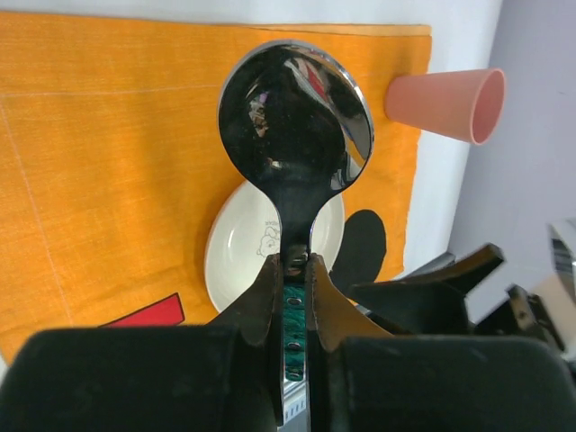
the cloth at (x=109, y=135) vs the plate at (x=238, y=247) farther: the plate
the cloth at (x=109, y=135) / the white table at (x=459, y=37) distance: 54.9 centimetres
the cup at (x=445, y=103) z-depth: 40.7 centimetres
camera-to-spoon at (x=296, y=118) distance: 11.4 centimetres
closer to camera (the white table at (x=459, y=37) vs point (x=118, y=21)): point (x=118, y=21)
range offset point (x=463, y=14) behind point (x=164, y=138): 25.4 centimetres
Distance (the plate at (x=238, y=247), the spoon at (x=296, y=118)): 28.1 centimetres
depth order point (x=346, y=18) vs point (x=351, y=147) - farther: point (x=346, y=18)
